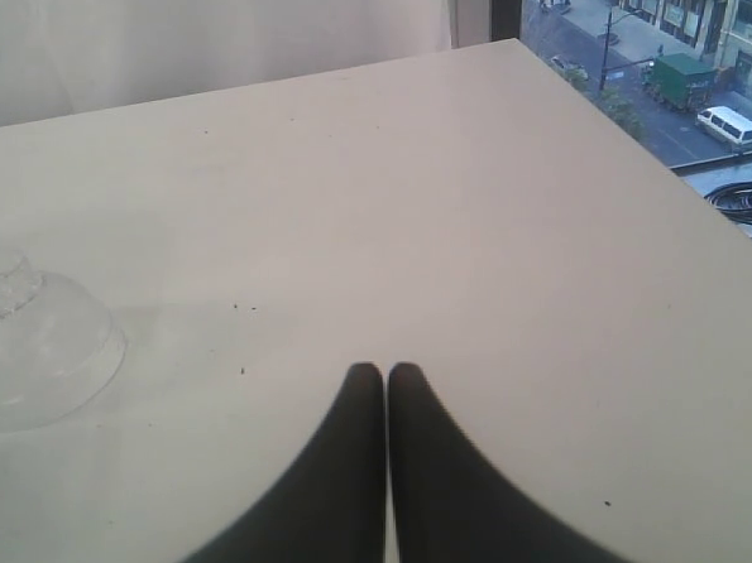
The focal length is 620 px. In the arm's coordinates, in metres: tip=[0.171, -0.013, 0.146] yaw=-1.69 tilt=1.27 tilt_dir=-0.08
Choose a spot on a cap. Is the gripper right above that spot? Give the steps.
Cap: pixel (28, 337)
Where the gripper would land: below the image
Gap right in the image ≈ -0.195 m
Gap up in the image ≈ 0.169 m
Image right, in the arm's axes = (cos(yaw), sin(yaw)) = (cos(-1.69), sin(-1.69)) = (-0.119, -0.993)
Image up, in the arm's axes = (-sin(yaw), cos(yaw)) = (0.993, -0.119)
Move = gap right · image right + gap up · image up = -0.195 · (-0.119, -0.993) + 0.169 · (0.993, -0.119) = (0.191, 0.174) m
New position = tip + move = (0.171, -0.013) + (0.191, 0.174) = (0.362, 0.161) m
Length of the move = √(0.191² + 0.174²) = 0.258 m
Lined up (within 0.02 m)? 0.258 ≥ 0.02, so no
